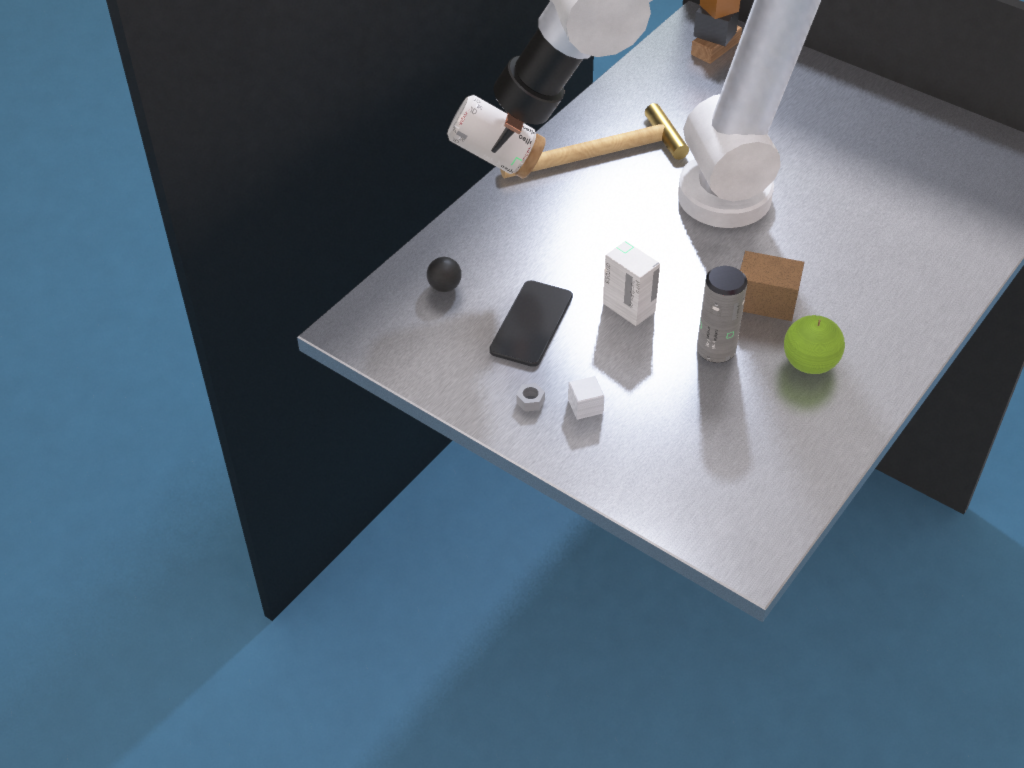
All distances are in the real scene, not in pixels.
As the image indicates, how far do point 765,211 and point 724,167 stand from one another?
0.412ft

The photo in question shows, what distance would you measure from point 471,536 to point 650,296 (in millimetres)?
1013

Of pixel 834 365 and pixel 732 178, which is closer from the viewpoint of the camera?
pixel 834 365

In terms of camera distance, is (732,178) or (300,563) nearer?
(732,178)

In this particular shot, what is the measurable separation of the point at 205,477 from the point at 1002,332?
5.138ft

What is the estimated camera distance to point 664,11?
13.011 feet

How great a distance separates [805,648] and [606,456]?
3.354ft

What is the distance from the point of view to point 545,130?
2191mm

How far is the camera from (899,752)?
2.462m

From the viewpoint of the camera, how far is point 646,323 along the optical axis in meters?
1.913

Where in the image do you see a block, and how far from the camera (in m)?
(586, 397), 1.777 m

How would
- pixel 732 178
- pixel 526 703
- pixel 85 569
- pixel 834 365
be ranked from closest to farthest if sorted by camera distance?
1. pixel 834 365
2. pixel 732 178
3. pixel 526 703
4. pixel 85 569

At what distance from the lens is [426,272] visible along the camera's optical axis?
194.2cm

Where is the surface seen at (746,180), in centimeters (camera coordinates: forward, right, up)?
(198.6, 33.1, 28.7)

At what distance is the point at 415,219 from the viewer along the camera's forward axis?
241.2cm

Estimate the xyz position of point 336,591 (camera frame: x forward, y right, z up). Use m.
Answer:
(2.691, -0.336, -0.397)

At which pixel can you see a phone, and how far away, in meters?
(531, 323), 1.903 meters

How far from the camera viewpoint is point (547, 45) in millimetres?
1747

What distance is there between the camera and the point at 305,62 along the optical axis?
1976mm
